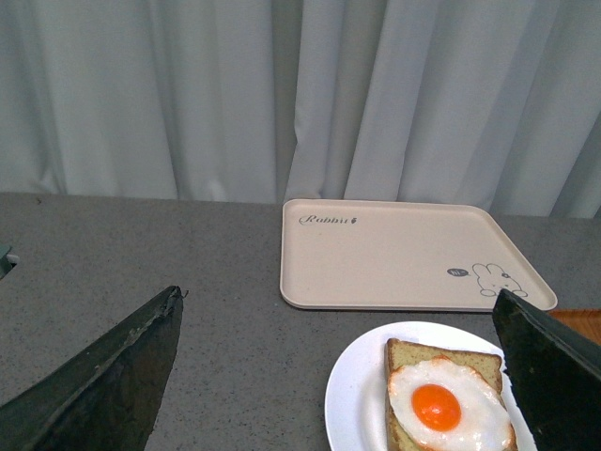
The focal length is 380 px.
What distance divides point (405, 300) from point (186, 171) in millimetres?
426

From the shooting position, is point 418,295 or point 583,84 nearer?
point 418,295

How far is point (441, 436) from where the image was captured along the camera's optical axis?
1.019 ft

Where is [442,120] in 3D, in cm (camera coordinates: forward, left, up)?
(60.5, -23.1, 17.9)

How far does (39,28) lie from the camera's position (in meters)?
0.526

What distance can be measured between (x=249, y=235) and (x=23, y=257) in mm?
321

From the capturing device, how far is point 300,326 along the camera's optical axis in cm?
44.9

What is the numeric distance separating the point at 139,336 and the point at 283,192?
619mm

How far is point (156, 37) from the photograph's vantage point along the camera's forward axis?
0.543m

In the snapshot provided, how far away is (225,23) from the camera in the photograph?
1.714 feet

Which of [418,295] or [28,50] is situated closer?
[418,295]

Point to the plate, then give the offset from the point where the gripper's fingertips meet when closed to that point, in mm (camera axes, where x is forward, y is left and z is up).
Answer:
(356,409), offset (243, -42, -146)

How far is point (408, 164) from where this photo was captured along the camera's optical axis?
2.184 feet

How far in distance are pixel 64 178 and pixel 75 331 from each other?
1.182ft

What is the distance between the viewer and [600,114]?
2.023 feet

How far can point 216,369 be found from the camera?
391 millimetres

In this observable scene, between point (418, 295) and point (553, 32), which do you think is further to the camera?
point (553, 32)

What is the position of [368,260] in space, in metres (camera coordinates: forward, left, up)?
(0.566, -0.103, -0.045)
